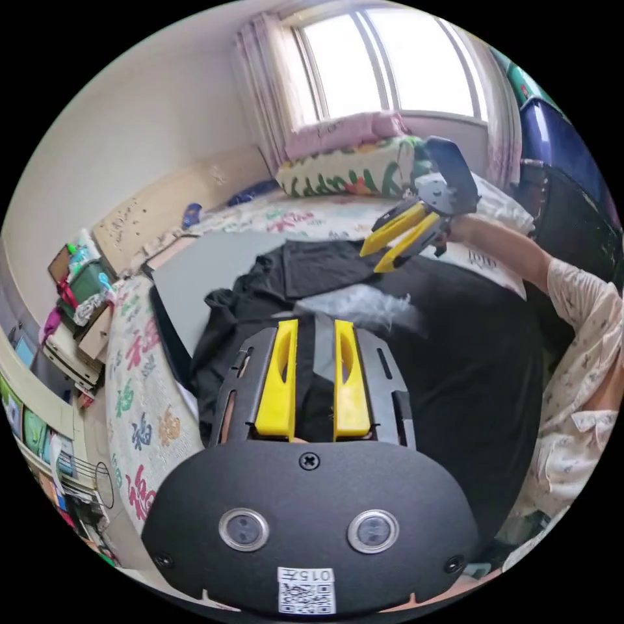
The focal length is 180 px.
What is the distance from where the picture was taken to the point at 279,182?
4.567 ft

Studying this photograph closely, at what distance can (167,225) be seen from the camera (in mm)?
1579

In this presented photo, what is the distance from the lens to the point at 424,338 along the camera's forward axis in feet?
0.982

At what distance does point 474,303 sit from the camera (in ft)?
1.059

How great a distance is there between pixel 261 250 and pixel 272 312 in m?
0.397

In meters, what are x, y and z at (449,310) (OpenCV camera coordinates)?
(0.283, -0.017, 0.327)

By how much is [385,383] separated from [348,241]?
57.9 centimetres

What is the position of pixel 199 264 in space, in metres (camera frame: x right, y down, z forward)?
(-0.574, -0.265, 0.775)

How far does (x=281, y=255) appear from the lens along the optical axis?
0.597 metres

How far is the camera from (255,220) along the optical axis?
1.110 meters

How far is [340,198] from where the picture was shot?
1097 millimetres

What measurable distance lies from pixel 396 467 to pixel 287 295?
0.431 metres

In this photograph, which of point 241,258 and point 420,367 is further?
point 241,258

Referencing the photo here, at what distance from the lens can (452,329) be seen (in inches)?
11.70

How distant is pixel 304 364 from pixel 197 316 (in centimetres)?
38.7

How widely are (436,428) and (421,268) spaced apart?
1.270ft

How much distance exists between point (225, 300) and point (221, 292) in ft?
0.101

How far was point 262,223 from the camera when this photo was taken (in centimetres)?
100.2

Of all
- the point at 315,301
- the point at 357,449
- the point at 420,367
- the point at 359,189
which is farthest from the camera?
the point at 359,189

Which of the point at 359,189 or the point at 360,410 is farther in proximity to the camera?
the point at 359,189

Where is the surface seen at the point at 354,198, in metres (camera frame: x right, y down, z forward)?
(0.258, -0.803, 1.057)

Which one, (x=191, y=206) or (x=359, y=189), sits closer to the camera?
(x=359, y=189)

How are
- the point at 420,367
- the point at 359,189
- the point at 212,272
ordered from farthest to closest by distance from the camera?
the point at 359,189 → the point at 212,272 → the point at 420,367
